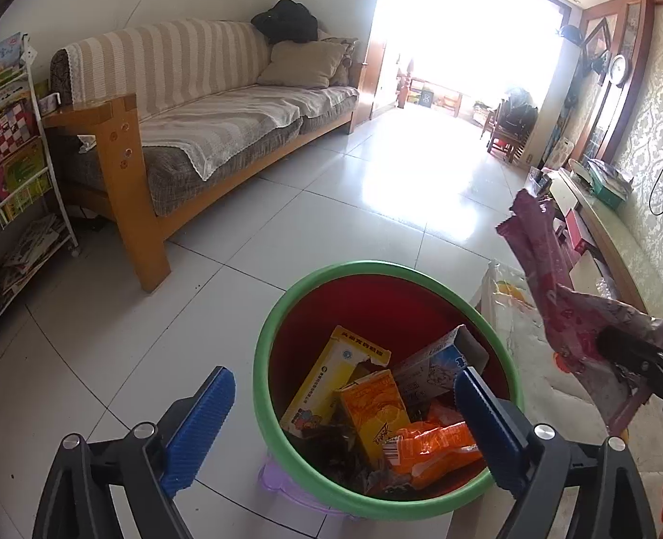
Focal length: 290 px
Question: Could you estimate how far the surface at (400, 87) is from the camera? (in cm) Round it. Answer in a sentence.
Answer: Measured from the camera, the surface at (400, 87) is 323 cm away.

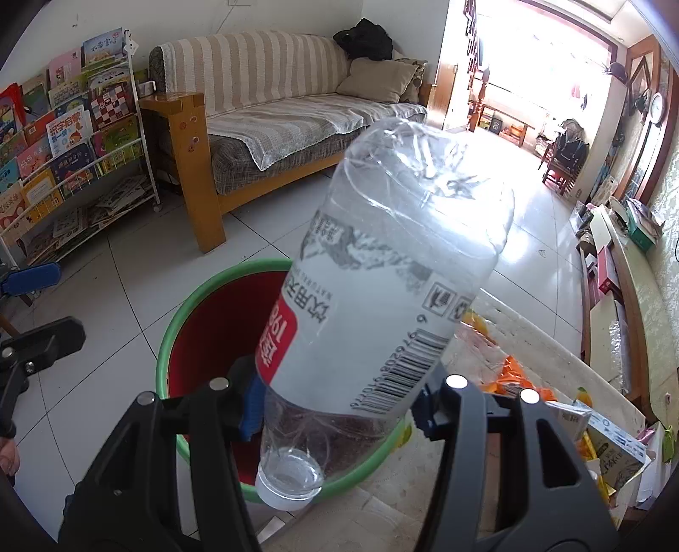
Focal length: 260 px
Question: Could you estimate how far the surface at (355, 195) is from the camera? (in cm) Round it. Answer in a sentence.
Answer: Measured from the camera, the surface at (355, 195) is 7 cm away.

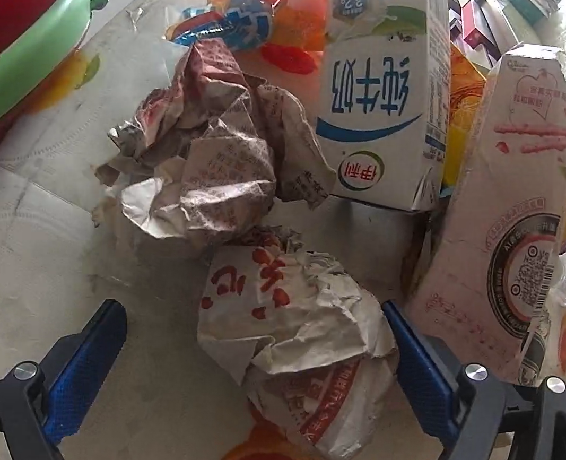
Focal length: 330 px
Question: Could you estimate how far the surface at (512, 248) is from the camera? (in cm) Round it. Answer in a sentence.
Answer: Measured from the camera, the surface at (512, 248) is 8 cm away.

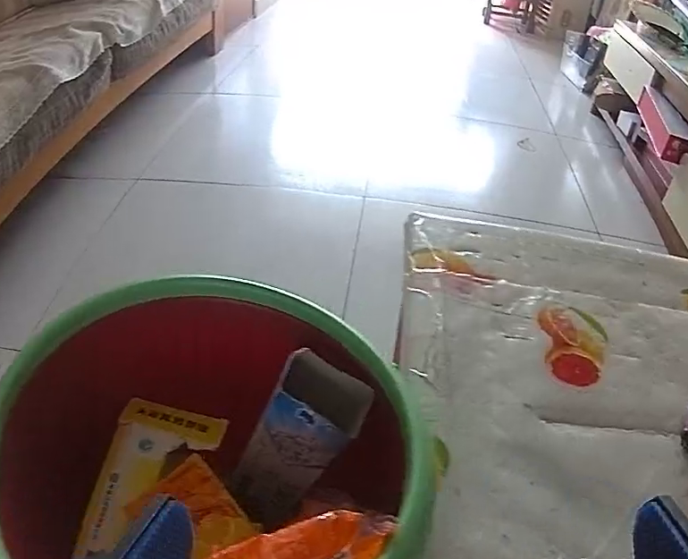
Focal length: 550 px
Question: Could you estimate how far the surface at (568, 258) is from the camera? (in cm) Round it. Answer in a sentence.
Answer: Measured from the camera, the surface at (568, 258) is 44 cm away.

